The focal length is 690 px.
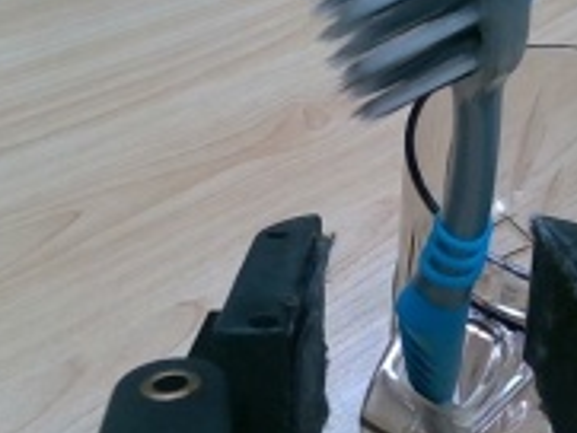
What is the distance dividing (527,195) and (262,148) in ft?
0.39

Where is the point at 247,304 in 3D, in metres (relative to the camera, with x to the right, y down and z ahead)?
(-0.005, 0.010, 0.081)

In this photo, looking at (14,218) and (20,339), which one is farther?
(14,218)

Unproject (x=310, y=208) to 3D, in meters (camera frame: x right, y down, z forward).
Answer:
(0.009, -0.003, 0.268)

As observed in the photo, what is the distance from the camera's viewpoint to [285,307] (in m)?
0.08

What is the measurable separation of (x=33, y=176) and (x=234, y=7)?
141 millimetres

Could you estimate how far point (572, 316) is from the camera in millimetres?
83

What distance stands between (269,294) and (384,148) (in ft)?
0.71

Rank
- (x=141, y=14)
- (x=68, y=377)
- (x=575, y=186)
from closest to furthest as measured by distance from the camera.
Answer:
(x=575, y=186), (x=68, y=377), (x=141, y=14)

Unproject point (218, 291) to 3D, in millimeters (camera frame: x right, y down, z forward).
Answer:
(-24, 26, 244)

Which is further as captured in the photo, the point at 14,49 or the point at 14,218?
the point at 14,49

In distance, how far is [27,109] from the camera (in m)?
0.31

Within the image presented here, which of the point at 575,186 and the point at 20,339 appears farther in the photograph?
the point at 20,339

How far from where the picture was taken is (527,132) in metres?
0.19

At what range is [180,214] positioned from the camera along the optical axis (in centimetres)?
26.8

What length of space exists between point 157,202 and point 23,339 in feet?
0.23

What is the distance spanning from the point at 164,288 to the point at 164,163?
0.06 meters

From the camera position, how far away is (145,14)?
360mm

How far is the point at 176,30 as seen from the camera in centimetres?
35.0

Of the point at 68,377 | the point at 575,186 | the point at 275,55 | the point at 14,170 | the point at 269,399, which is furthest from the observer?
the point at 275,55

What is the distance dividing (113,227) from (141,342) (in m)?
0.05

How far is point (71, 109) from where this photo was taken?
0.31 m

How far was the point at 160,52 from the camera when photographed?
0.34m
